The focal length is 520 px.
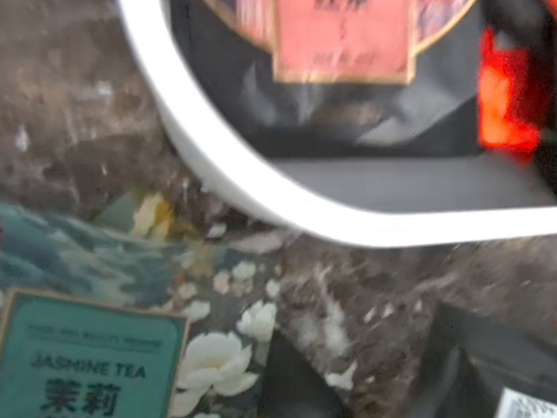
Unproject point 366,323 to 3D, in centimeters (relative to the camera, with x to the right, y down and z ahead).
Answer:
(2.9, 3.5, 16.9)

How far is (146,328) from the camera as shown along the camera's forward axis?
0.445ft

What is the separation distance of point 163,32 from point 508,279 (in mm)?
149

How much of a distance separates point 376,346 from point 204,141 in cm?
10.0

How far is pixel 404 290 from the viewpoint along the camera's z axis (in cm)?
17.4

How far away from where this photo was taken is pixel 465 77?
5.62 inches

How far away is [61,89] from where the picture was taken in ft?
0.513

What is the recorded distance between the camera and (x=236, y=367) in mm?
141

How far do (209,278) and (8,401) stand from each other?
0.046 m

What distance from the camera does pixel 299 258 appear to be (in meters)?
0.166

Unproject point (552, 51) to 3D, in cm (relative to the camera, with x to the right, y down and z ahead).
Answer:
(8.5, -4.7, 15.0)

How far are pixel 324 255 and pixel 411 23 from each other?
0.070 metres

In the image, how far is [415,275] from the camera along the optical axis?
17.6cm

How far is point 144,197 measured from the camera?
0.514 feet

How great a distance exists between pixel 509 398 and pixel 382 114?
3.08 inches

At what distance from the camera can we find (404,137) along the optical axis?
0.146 metres

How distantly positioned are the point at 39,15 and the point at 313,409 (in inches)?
4.80

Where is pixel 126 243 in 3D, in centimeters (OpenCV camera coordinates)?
(-3.4, 0.8, 14.2)
